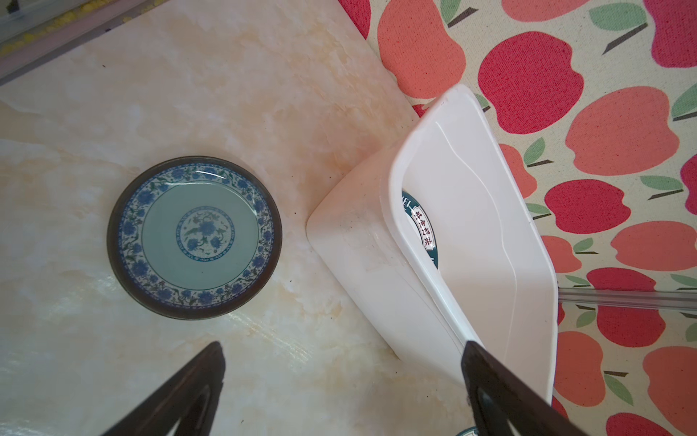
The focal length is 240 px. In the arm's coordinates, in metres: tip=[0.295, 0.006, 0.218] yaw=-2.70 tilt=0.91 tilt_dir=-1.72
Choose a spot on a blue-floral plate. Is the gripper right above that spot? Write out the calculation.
Blue-floral plate: pixel (195, 238)
Where the gripper would land: (228, 310)
Error right in the image ≈ -0.035 m
Error up in the image ≈ 0.065 m
Image right, in the arm's axes = (cos(yaw), sin(yaw)) = (cos(-2.70), sin(-2.70)) = (-0.904, -0.427)
Image up, in the arm's axes = (-sin(yaw), cos(yaw)) = (0.427, -0.904)
Move = error right · image right + error up · image up = -0.035 · (-0.904, -0.427) + 0.065 · (0.427, -0.904) = (0.059, -0.044) m
New position = tip + move = (0.295, 0.006) + (0.059, -0.044) = (0.354, -0.038) m
Distance to move = √(0.059² + (-0.044)²) = 0.074 m
Lined up (within 0.02 m)? 0.074 ≥ 0.02, so no
